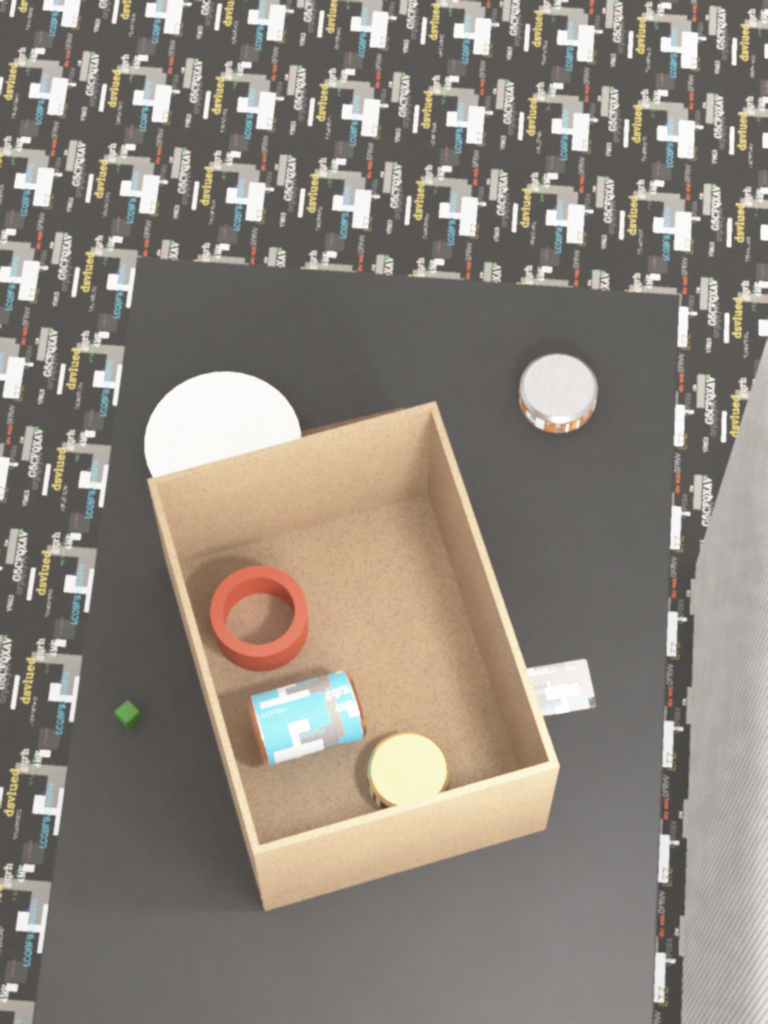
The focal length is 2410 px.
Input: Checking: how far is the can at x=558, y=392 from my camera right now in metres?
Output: 2.6 m
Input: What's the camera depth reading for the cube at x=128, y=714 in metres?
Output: 2.5 m
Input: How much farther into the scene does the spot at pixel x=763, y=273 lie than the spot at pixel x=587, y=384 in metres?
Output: 1.0 m
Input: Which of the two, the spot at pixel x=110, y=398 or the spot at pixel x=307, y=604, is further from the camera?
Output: the spot at pixel x=110, y=398
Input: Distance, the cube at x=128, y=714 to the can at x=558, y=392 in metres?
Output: 0.6 m
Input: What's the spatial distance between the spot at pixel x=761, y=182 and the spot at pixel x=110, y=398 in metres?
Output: 1.1 m
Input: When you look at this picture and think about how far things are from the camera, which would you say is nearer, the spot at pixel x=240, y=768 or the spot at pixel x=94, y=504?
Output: the spot at pixel x=240, y=768
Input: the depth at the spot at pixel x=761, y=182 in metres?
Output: 3.7 m
